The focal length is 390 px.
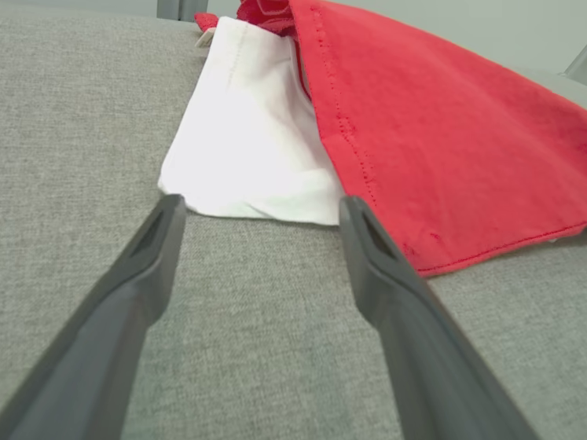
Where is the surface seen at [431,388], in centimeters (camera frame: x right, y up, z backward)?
(2.2, -2.7, -6.6)

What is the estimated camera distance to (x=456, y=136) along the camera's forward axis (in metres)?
0.194

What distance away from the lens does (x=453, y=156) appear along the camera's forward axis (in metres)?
0.189

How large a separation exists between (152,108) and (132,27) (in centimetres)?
11.1

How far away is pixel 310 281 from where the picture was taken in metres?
0.149

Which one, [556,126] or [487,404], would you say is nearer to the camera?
[487,404]

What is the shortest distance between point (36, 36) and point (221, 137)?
144 millimetres

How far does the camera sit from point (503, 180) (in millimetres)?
193

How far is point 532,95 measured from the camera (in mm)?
229

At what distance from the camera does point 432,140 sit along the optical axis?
190 mm

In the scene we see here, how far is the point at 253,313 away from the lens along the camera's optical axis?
0.134m

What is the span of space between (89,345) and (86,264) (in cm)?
6.9

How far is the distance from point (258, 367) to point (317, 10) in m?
0.177

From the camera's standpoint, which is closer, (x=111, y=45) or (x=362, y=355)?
(x=362, y=355)

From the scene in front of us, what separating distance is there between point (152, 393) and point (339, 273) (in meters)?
0.080

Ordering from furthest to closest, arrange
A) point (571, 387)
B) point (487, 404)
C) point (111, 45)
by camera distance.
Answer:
point (111, 45)
point (571, 387)
point (487, 404)

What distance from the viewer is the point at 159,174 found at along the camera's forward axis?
158 millimetres

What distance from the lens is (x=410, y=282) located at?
8.0 cm

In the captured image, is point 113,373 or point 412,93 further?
point 412,93

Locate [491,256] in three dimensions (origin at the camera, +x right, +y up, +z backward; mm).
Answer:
(88, -16, -182)

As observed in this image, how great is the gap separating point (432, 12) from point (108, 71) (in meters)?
0.713

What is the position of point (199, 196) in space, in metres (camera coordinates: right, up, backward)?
(-0.038, 0.009, -0.151)

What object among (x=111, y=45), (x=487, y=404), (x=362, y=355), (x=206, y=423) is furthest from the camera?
(x=111, y=45)
